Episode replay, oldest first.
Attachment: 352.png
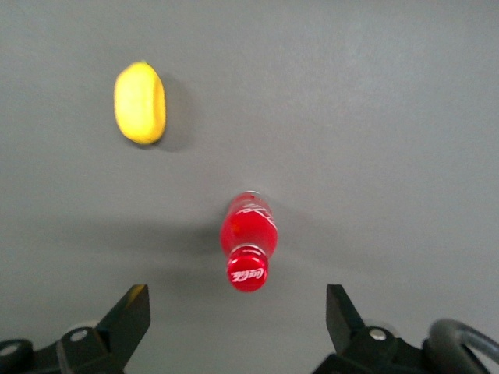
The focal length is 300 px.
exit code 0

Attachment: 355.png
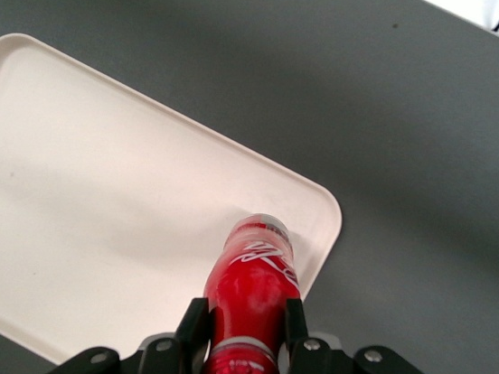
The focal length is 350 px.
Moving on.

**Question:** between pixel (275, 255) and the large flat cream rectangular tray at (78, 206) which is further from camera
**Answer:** the large flat cream rectangular tray at (78, 206)

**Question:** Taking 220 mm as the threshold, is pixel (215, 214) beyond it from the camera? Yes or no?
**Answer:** yes

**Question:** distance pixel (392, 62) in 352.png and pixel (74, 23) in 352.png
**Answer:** 368 mm

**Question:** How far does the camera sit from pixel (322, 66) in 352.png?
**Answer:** 350 mm

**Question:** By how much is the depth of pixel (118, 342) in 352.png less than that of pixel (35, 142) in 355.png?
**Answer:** 236 mm

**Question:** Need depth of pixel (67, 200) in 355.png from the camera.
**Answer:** 343 mm

